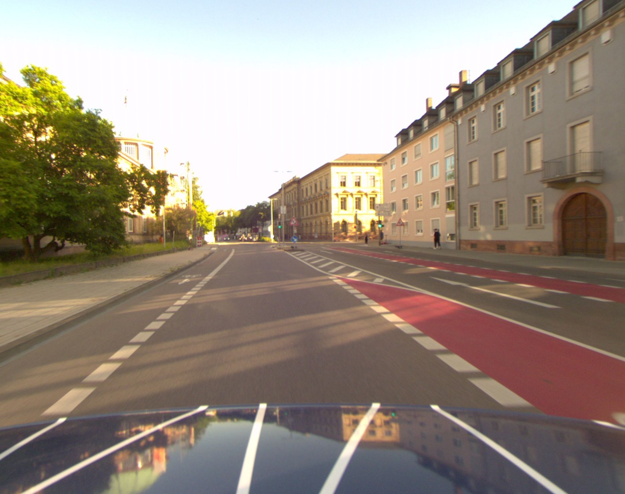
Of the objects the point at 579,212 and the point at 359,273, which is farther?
the point at 579,212

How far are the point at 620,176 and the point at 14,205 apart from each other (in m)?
24.3

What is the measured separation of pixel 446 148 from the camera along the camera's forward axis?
104ft

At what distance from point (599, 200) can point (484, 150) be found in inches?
368

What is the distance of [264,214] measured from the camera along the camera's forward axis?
75416 millimetres

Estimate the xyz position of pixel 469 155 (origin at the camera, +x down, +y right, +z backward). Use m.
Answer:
(-7.24, 12.03, -28.45)

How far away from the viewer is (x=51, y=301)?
24.8 feet

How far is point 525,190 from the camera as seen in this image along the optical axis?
22961 mm

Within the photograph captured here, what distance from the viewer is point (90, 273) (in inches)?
504

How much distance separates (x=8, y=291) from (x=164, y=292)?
14.4 ft

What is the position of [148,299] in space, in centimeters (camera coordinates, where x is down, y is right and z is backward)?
(148, -464, -882)

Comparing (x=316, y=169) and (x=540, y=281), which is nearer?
(x=540, y=281)

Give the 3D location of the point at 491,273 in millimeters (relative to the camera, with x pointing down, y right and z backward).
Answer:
(975, 6621, -13966)

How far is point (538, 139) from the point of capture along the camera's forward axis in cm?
2204

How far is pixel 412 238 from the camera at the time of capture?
1524 inches

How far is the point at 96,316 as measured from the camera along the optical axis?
6616 mm

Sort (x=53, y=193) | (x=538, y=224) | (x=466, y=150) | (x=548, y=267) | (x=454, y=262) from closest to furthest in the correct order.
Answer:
(x=53, y=193) < (x=548, y=267) < (x=454, y=262) < (x=538, y=224) < (x=466, y=150)

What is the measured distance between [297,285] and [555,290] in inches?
272

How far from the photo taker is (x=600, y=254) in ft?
62.2

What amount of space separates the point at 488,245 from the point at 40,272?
27.4 m

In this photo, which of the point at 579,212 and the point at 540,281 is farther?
the point at 579,212

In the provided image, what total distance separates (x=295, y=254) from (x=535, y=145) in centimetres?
1624

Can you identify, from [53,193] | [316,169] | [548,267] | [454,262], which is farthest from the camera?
[316,169]
